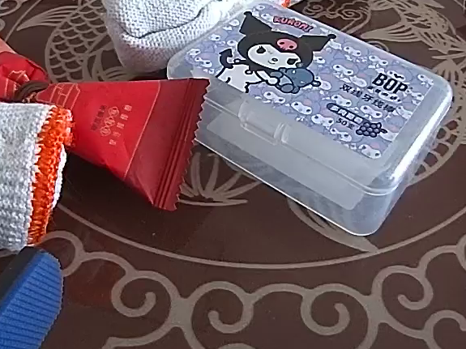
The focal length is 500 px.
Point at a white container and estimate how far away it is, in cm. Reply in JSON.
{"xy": [313, 109], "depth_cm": 15.8}
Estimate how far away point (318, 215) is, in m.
0.167
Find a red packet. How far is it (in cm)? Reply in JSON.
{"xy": [137, 128], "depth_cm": 15.3}
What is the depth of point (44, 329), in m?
0.096
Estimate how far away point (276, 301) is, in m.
0.144
